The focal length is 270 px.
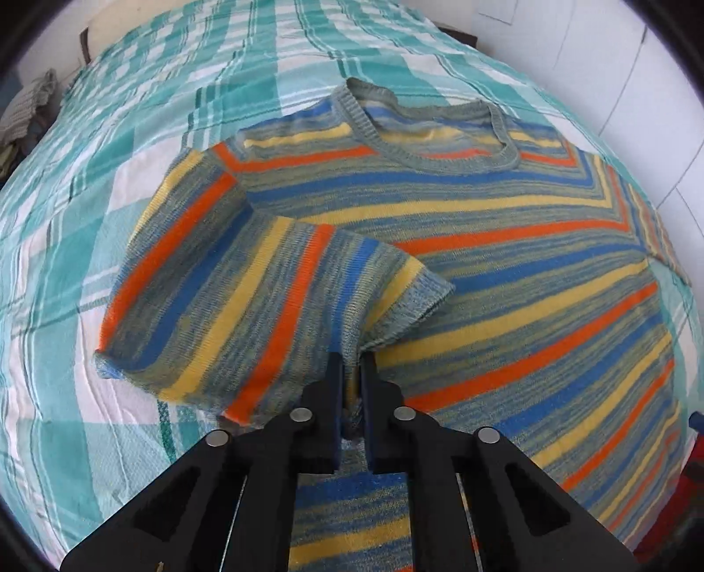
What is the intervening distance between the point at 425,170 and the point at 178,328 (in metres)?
0.17

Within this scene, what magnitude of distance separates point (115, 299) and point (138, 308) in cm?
1.3

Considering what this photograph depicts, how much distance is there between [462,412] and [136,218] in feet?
0.77

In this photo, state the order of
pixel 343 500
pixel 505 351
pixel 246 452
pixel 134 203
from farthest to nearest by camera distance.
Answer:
pixel 134 203
pixel 505 351
pixel 343 500
pixel 246 452

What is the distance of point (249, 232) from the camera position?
136 mm

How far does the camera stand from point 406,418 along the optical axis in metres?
0.08

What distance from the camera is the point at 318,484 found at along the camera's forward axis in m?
0.09

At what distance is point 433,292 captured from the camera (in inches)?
4.79

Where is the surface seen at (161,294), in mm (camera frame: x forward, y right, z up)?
(102, -84, -1)

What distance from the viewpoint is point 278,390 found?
0.342 feet

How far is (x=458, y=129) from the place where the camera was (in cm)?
18.9

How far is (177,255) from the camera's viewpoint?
4.26 inches

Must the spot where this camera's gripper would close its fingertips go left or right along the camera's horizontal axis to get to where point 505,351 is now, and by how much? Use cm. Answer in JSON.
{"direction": "right", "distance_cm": 7.7}

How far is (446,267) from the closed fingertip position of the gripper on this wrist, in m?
0.07

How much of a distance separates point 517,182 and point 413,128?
9.2 cm

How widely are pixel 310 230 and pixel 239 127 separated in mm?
141

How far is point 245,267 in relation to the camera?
0.12 metres

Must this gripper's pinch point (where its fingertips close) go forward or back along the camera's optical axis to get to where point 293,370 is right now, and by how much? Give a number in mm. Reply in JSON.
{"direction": "back", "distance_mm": 23}

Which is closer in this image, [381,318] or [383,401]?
[383,401]

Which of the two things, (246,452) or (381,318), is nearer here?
(246,452)

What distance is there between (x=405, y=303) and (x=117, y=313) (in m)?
0.13

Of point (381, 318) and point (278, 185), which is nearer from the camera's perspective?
point (381, 318)

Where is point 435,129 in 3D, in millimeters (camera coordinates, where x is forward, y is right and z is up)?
(184, 71, 131)

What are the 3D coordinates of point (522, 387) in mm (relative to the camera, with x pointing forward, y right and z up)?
(106, 84, -47)

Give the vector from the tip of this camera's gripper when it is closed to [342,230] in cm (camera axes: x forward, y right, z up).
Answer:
(0.9, -0.2, 6.6)

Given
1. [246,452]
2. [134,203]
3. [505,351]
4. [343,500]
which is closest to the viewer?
[246,452]

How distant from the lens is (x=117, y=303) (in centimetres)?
8.6
